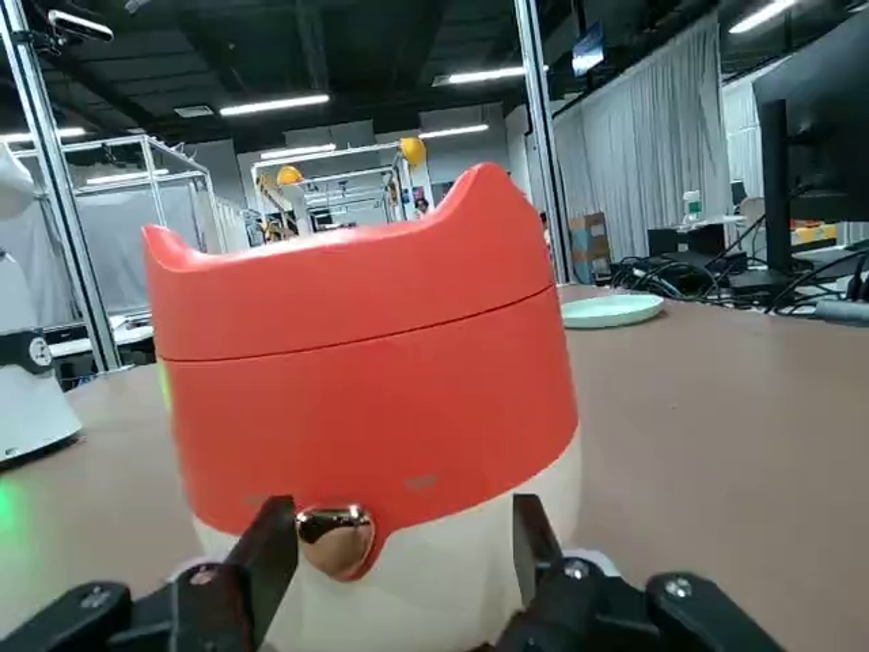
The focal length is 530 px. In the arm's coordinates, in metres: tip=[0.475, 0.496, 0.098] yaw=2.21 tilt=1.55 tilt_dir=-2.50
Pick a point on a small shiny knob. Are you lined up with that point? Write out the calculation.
Small shiny knob: at (333, 534)
Spot straight below the gripper: below the picture
Error right in the picture ≈ -0.025 m
Error up in the picture ≈ 0.005 m
Picture right, in the arm's axes = (cos(yaw), sin(yaw)) = (cos(2.21), sin(2.21)) = (-0.597, 0.803)
Picture up, in the arm's axes = (-sin(yaw), cos(yaw)) = (-0.803, -0.597)
Move = error right × picture right + error up × picture up = -0.025 × (-0.597, 0.803) + 0.005 × (-0.803, -0.597) = (0.011, -0.023) m
Goal = tip + move = (0.475, 0.496) + (0.011, -0.023) = (0.486, 0.473) m
Distance to move = √(0.011² + (-0.023)²) = 0.025 m
Lined up (within 0.02 m)? 0.025 ≥ 0.02, so no
